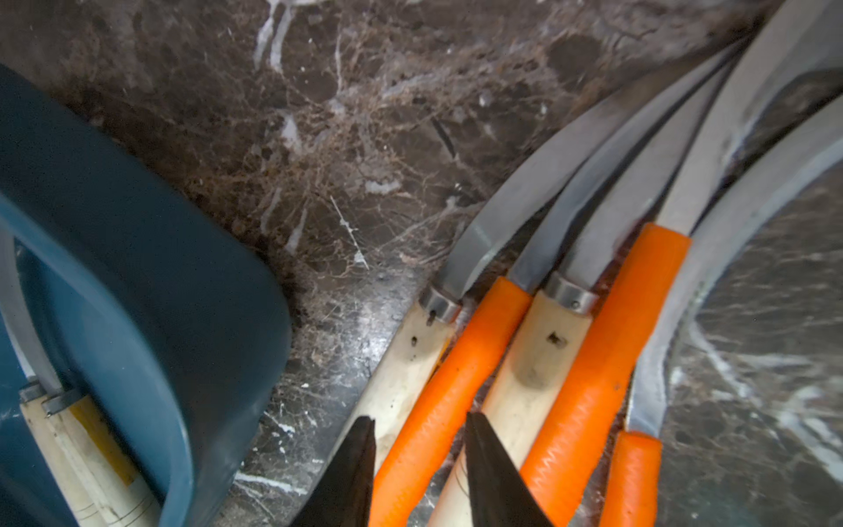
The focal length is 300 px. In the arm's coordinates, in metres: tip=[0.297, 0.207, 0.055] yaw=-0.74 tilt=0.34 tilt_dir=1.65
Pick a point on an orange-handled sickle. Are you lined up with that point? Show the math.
Orange-handled sickle: at (566, 451)
Going straight down, the gripper lands at: (441, 371)
Gap right in the picture ≈ 0.051 m
Gap up in the picture ≈ -0.023 m
Picture right, in the arm's axes = (cos(yaw), sin(yaw)) = (cos(-0.74), sin(-0.74)) = (0.738, -0.674)
Picture up, in the arm's axes = (-sin(yaw), cos(yaw)) = (0.674, 0.738)
Move = gap right × picture right + gap up × picture up = 0.051 × (0.738, -0.674) + (-0.023) × (0.674, 0.738) = (0.022, -0.051) m
Target = tip + move = (0.297, 0.207) + (0.022, -0.051) = (0.319, 0.156) m
Length of the move = √(0.022² + (-0.051)²) = 0.056 m
Lined up (within 0.02 m)? 0.056 ≥ 0.02, so no
